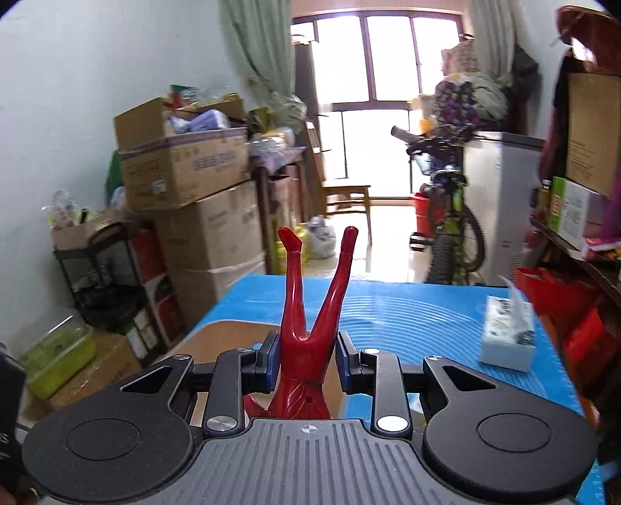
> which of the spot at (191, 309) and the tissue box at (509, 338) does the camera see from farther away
The spot at (191, 309).
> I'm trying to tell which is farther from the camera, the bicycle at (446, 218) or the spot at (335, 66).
The spot at (335, 66).
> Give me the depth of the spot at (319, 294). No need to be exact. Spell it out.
Sixty-three centimetres.
